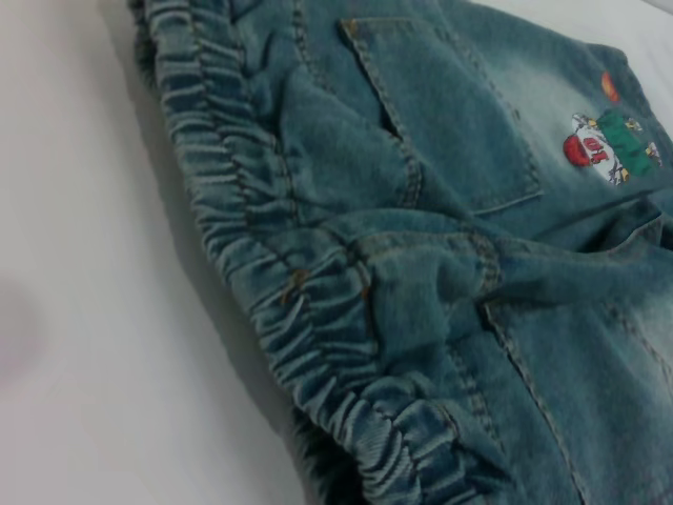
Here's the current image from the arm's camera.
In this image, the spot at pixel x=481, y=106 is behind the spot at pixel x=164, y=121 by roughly 12.5 cm.
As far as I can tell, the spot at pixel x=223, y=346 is 24.2 cm from the camera.
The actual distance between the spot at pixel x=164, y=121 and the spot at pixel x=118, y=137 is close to 2.4 cm.
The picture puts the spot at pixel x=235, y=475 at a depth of 22.5 cm.
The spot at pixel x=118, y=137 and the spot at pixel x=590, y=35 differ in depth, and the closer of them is the spot at pixel x=118, y=137.
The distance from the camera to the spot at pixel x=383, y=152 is 29.8 cm.
